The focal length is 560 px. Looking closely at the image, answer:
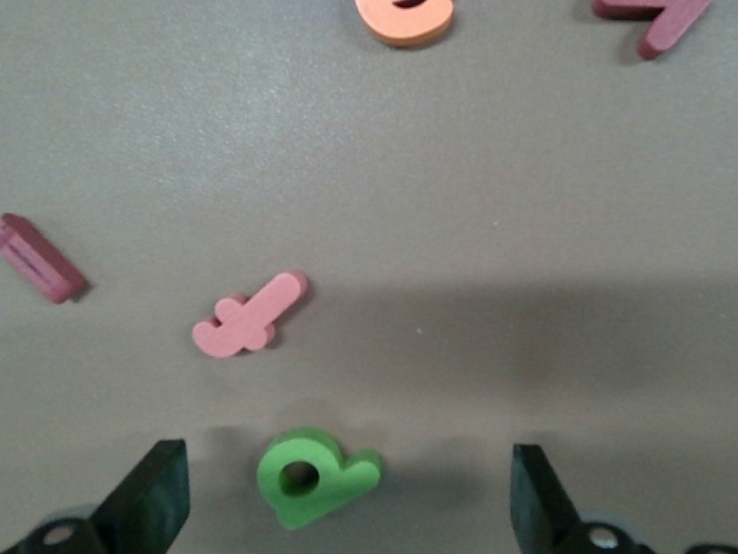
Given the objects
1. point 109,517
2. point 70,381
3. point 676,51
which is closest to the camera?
point 109,517

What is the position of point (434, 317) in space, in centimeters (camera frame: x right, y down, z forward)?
(1.9, 1.1, 16.0)

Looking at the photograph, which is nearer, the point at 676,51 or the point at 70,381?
the point at 676,51

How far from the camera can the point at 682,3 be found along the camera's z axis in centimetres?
13.8

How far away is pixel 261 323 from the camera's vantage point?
0.154 meters

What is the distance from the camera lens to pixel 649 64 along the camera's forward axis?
14.8 cm

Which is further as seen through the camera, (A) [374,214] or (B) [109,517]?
(A) [374,214]

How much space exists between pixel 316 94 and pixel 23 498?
150 mm

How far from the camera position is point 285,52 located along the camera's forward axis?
15.5cm

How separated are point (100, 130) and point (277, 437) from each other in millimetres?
102

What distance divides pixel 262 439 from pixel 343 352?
0.036m

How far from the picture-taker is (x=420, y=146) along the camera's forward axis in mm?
155

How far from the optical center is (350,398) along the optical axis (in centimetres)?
16.5

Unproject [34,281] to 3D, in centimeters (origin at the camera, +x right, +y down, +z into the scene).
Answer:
(-9.4, 0.1, 16.0)

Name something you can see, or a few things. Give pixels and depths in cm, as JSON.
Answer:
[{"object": "dark red bar", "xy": [34, 256], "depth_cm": 15.9}, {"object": "dark red zigzag letter", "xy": [656, 0], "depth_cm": 13.8}]

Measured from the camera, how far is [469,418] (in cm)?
16.3

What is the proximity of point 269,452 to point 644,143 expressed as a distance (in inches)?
5.32

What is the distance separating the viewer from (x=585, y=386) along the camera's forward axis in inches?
6.26
